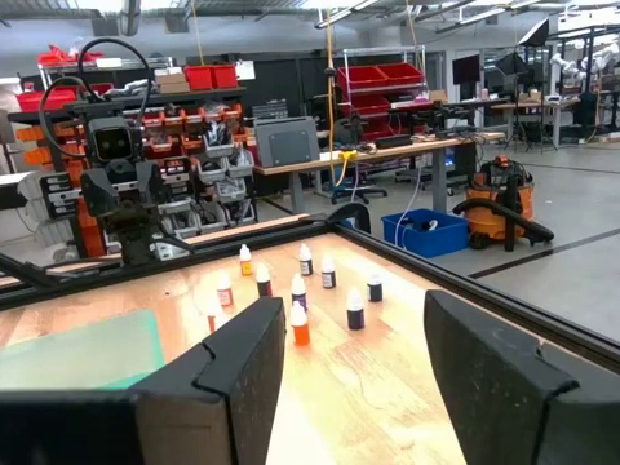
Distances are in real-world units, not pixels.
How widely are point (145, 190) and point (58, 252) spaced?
291.0cm

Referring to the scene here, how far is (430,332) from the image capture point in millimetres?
100

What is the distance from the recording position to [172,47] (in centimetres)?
485.5

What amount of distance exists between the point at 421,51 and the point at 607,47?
2.253m

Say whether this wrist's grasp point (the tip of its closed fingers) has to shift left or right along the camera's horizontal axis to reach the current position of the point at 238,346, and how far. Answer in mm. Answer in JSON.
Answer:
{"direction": "left", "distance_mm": 24}

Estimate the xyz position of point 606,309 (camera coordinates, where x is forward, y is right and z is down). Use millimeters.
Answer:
(1957, 1424, 369)

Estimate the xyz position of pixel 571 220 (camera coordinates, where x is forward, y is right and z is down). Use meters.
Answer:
(3.205, 2.047, -0.096)

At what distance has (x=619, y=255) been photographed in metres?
2.523

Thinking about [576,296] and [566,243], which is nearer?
[576,296]

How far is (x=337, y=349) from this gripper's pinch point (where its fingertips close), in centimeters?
34.8

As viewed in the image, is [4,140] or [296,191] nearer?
[296,191]

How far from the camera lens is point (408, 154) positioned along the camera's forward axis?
9.221 ft

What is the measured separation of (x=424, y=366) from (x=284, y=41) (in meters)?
5.262

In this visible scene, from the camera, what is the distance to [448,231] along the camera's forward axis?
281.9 cm

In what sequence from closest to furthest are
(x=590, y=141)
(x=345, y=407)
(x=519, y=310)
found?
(x=345, y=407), (x=519, y=310), (x=590, y=141)

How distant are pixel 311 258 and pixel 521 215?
2.487 meters

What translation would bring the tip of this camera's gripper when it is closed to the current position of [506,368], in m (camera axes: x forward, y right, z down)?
(-0.041, 0.020, 0.003)

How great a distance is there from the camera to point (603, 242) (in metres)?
2.749

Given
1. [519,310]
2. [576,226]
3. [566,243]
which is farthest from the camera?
[576,226]

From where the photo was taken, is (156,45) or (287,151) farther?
(156,45)

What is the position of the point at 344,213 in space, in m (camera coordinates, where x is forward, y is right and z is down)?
(0.842, 0.069, -0.038)

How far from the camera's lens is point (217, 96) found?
2353 mm

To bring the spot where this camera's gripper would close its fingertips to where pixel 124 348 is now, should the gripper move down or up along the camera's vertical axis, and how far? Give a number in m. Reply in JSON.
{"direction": "down", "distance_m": 0.099}

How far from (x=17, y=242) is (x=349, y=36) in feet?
13.850

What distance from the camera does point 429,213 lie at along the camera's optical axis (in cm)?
303.3

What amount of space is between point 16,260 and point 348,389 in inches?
22.15

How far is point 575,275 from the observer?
7.643 ft
